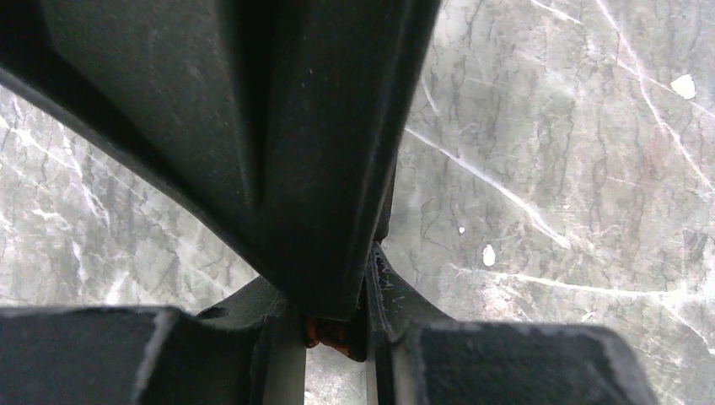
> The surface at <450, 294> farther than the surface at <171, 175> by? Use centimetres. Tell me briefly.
Around 8.7 cm, I think.
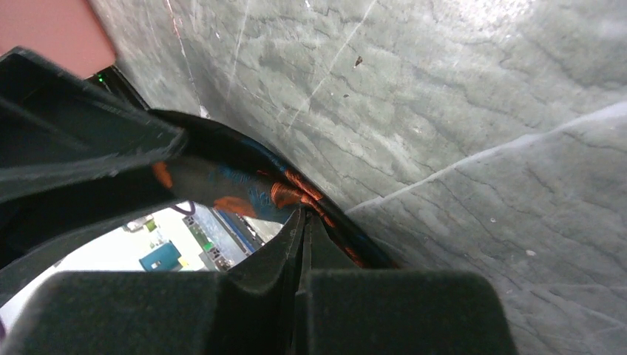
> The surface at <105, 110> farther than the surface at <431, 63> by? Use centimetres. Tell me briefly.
Around 7.2 cm, I think.
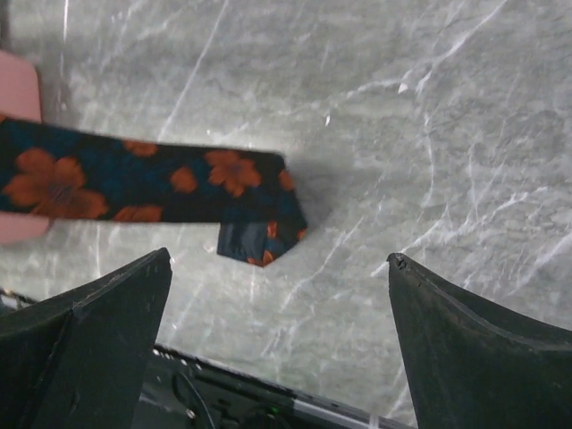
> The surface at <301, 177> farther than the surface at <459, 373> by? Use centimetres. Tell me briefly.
Around 30.6 cm, I think.
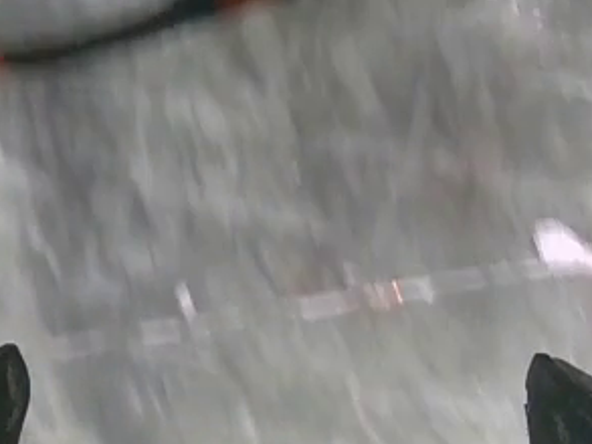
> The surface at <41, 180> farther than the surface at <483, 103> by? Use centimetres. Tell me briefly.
Around 6.4 cm, I think.
